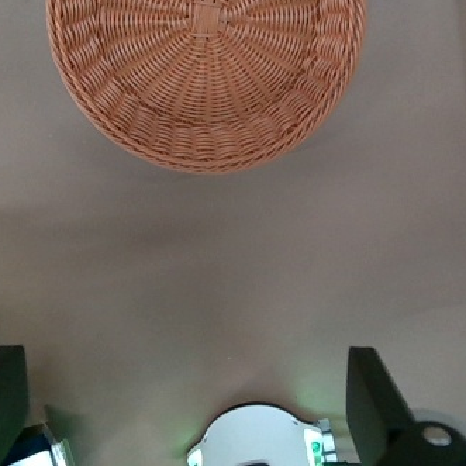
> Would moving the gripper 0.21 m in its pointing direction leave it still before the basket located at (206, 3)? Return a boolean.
true
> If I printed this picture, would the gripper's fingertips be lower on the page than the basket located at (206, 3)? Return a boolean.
true
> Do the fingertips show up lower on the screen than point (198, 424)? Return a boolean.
false
